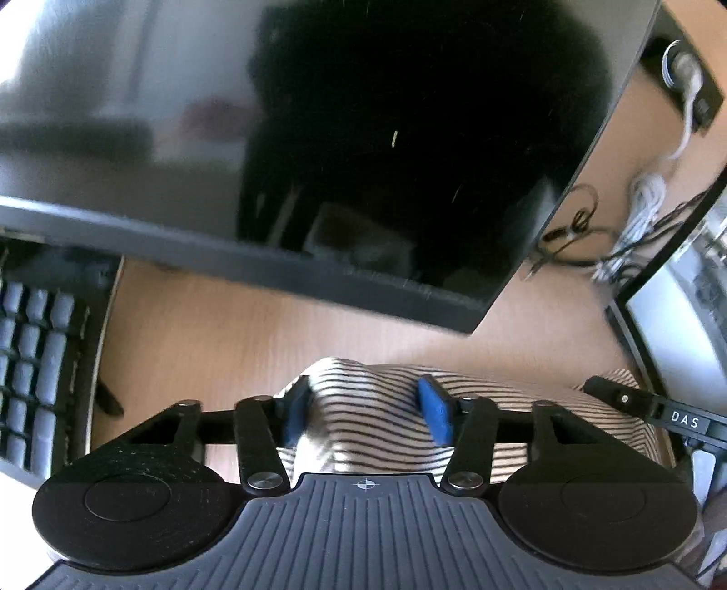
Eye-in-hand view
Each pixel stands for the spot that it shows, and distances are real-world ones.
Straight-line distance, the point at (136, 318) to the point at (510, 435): 8.2 inches.
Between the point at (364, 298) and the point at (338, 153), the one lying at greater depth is the point at (364, 298).
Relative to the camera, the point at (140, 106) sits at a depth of 2.9 inches.
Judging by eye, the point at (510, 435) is 3.5 inches from the camera.
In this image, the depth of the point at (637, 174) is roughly 11.9 inches.
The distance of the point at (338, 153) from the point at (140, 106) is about 2.5 inches.
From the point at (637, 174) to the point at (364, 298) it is 16.6 inches.
